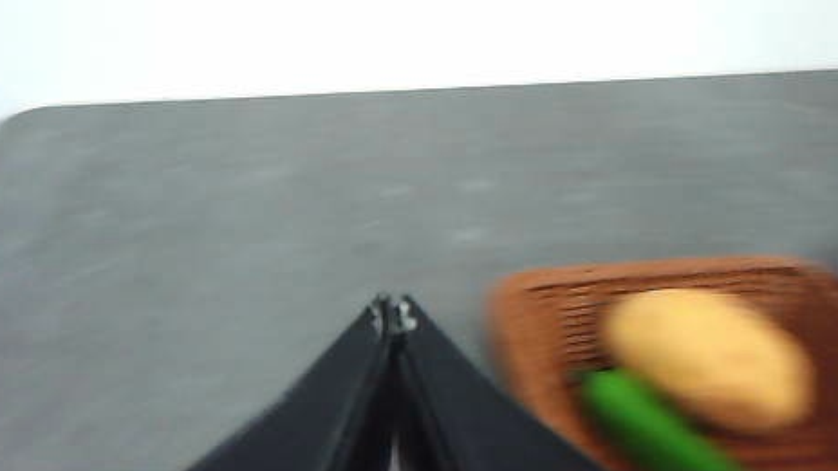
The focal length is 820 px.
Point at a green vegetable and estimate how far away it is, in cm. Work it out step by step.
Position in the image: (651, 432)
Edges: (633, 461), (676, 412)
Span in pixels = sqrt((676 - 633)^2 + (461 - 412)^2) = 65 px
True span: about 3.1 cm
Depth = focal length * true span / span in pixels = 820 * 3.1 / 65 = 39.1 cm
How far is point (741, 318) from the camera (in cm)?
40.5
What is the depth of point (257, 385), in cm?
46.3
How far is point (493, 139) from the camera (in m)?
0.72
